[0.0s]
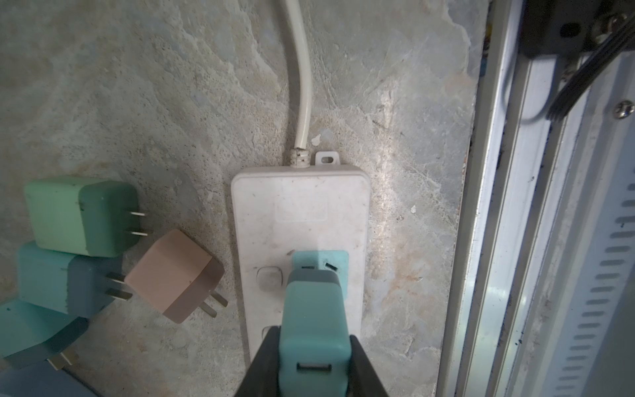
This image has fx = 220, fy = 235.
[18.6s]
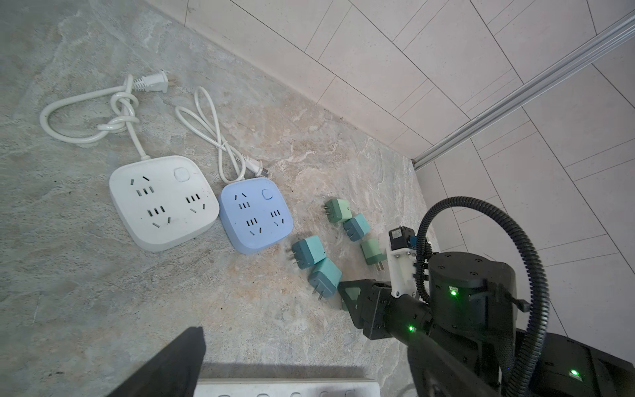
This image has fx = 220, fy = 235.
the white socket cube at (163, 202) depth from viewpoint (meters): 0.26
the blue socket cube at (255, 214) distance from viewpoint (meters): 0.32
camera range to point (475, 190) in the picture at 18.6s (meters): 0.68
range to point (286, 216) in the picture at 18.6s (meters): 0.35
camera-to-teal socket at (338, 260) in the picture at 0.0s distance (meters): 0.13
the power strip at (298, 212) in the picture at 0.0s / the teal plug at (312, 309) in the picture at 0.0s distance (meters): 0.05
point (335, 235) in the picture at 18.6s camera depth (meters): 0.44
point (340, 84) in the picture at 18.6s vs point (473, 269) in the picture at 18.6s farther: point (340, 84) in the picture at 18.6s
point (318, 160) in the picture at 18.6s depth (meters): 0.50
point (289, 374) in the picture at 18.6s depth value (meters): 0.29
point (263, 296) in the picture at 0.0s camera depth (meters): 0.14
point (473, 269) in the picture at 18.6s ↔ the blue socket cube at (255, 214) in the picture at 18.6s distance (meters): 0.26
